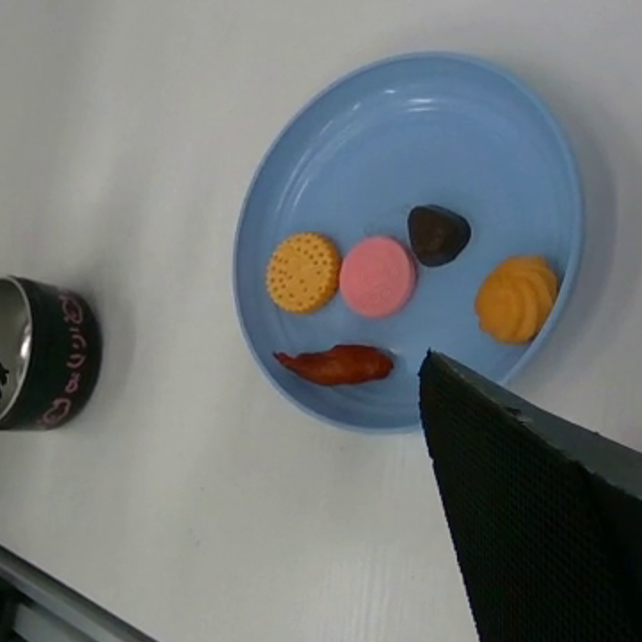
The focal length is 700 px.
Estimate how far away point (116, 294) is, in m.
0.54
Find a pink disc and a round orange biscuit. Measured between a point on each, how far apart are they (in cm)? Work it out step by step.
Pink disc: pixel (377, 269), depth ≈ 37.2 cm
Round orange biscuit: pixel (303, 269), depth ≈ 40.1 cm
Difference across the image ≈ 3.7 cm
Depth difference = 40.1 - 37.2 = 2.9 cm
Straight-line distance = √(difference across the image² + depth difference²) = √(3.7² + 2.9²) = 4.7 cm
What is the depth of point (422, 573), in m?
0.33
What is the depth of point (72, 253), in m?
0.60
